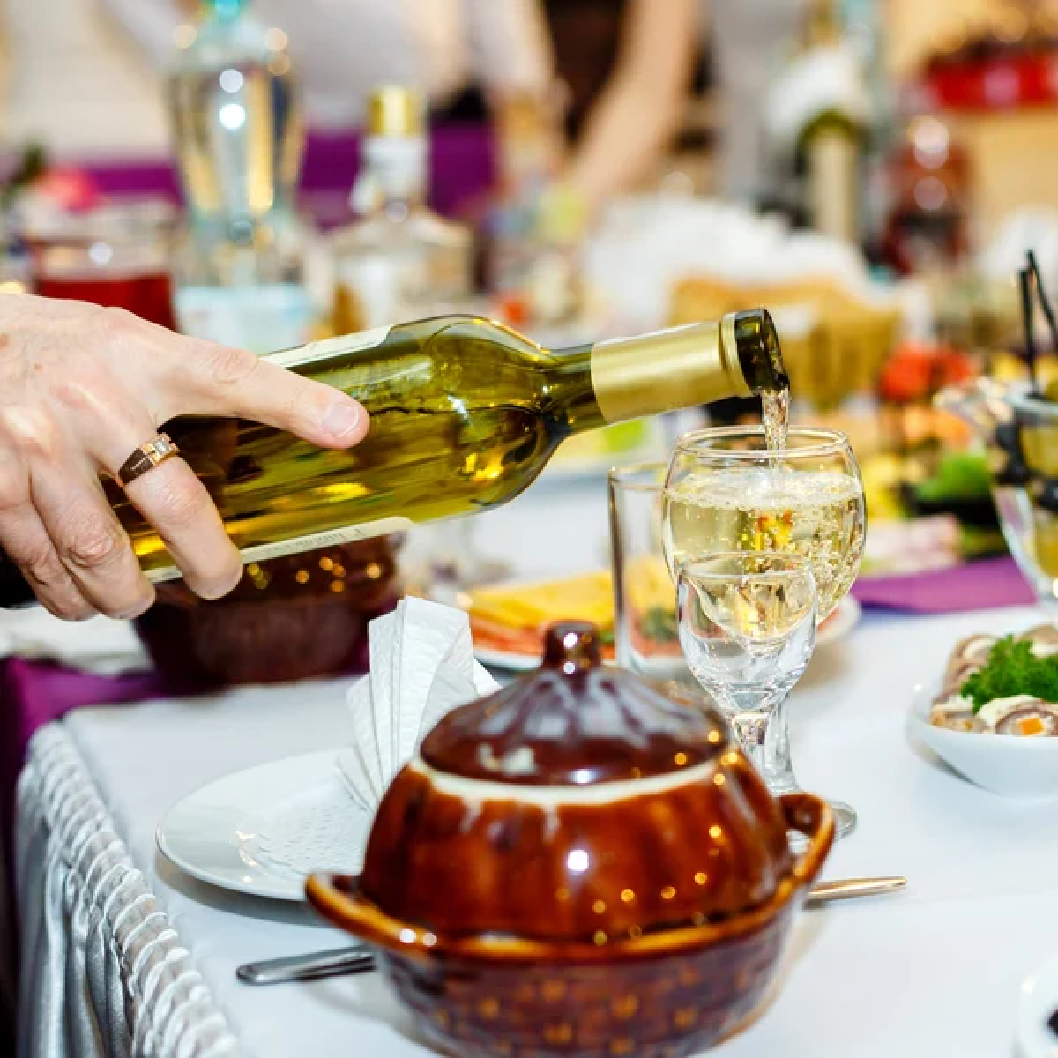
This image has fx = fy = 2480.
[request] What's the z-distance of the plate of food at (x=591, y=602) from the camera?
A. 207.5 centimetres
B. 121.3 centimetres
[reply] B. 121.3 centimetres
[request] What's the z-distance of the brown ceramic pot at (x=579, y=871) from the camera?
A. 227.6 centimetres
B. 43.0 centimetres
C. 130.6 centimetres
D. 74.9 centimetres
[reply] D. 74.9 centimetres
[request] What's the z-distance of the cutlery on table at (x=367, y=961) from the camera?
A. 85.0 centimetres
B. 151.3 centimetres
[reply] A. 85.0 centimetres
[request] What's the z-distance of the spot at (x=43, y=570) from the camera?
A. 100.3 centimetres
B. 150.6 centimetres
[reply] A. 100.3 centimetres
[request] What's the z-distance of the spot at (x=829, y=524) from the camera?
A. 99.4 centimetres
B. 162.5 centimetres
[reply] A. 99.4 centimetres
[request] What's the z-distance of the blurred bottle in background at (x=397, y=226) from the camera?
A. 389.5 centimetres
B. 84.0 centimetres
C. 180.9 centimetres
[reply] C. 180.9 centimetres
